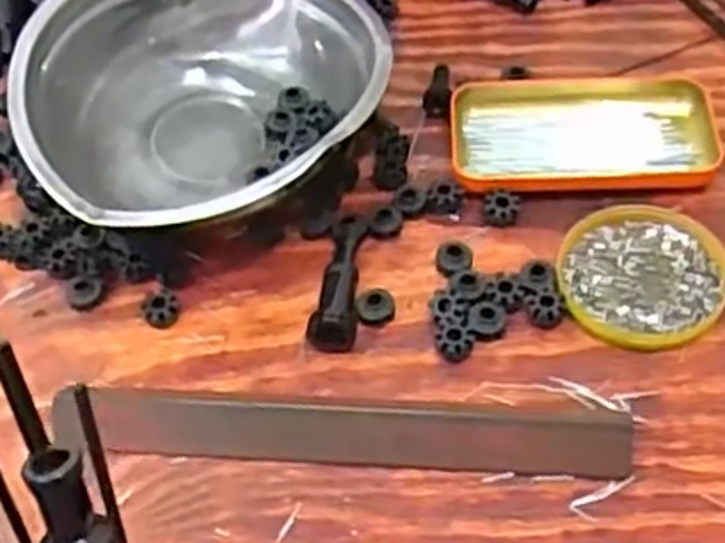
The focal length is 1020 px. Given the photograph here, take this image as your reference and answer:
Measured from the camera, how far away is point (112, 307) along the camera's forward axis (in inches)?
21.25

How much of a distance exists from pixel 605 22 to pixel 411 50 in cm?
12.8

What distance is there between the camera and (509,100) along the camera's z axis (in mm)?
617

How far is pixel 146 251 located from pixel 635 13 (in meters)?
0.35

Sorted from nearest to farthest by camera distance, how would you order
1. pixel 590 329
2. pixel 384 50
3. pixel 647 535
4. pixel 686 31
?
pixel 647 535 → pixel 590 329 → pixel 384 50 → pixel 686 31

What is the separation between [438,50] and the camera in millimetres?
657

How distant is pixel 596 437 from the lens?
1.498 feet

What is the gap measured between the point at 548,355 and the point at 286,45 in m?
0.25

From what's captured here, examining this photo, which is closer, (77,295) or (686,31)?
(77,295)

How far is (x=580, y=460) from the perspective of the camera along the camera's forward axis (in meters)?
0.46

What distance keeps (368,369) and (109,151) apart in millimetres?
204

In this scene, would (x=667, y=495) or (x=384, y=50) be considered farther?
(x=384, y=50)

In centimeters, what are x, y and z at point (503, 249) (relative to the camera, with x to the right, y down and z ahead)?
(7.6, -1.2, 54.9)

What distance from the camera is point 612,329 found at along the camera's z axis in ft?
1.65

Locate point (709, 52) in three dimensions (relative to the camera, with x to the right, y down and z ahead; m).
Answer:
(0.216, -0.137, 0.636)

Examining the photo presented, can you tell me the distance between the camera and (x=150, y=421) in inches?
19.21

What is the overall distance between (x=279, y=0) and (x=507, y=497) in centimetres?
33.3

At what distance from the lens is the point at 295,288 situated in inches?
21.31

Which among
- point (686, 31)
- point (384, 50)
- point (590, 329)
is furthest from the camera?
point (686, 31)

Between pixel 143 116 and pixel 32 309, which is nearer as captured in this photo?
pixel 32 309

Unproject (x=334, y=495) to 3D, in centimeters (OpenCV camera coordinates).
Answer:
(-1.2, 10.1, 46.1)

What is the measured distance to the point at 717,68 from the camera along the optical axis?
0.63 meters

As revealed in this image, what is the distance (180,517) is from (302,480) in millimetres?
57
